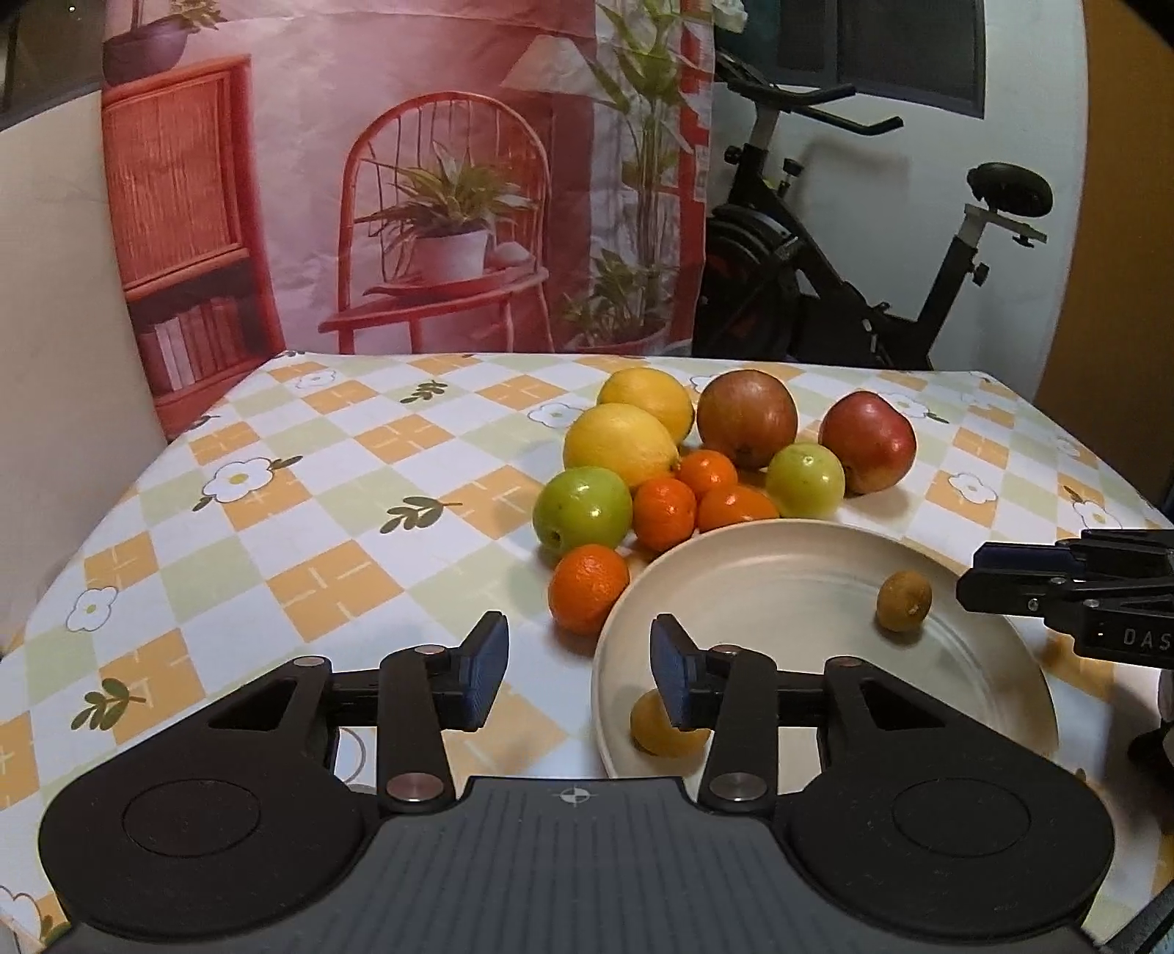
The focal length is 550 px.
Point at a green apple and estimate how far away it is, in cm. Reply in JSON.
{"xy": [585, 505], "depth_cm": 25.2}
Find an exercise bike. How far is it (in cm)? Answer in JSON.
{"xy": [756, 312], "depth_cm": 133.9}
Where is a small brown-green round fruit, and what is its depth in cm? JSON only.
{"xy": [902, 601], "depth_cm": 21.3}
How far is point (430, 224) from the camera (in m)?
0.792
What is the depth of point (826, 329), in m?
1.242
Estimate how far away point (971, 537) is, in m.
0.288
